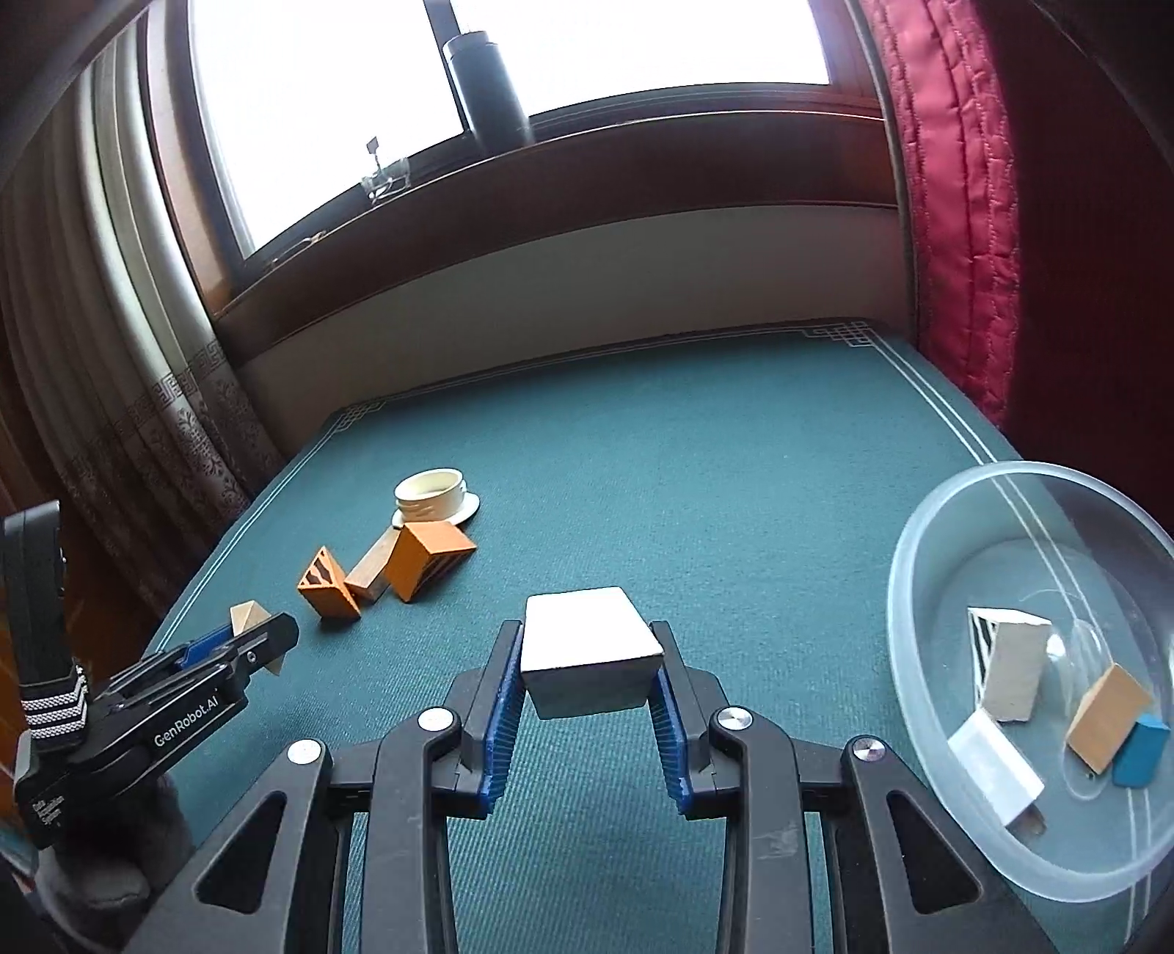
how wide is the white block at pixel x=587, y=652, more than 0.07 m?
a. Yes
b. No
b

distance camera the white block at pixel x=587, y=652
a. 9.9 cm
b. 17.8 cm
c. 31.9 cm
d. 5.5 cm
a

